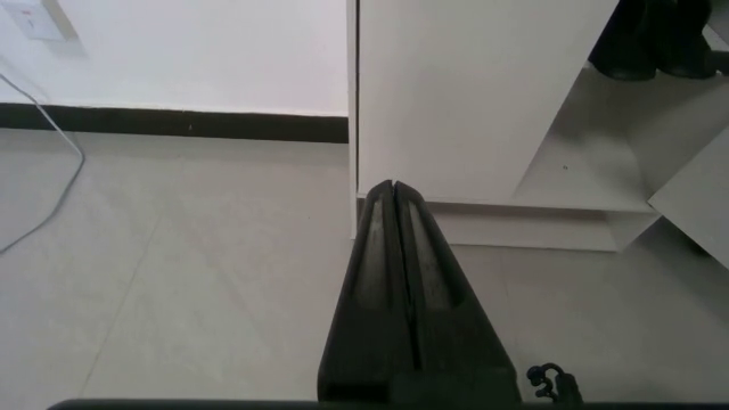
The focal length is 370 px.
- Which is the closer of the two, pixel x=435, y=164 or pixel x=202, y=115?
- The nearer to the camera, of pixel x=435, y=164 and pixel x=202, y=115, is pixel x=435, y=164.
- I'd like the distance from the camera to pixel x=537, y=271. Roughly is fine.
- Pixel x=537, y=271 is at a depth of 739 mm.
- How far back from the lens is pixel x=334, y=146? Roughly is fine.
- Pixel x=334, y=146 has a depth from the camera of 913 mm.
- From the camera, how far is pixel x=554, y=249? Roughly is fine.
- The distance between the lens and pixel x=554, y=249 is 769 mm.
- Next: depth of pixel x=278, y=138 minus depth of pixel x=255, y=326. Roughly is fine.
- The distance from the camera to pixel x=278, y=138 exceeds that to pixel x=255, y=326 by 251 mm.
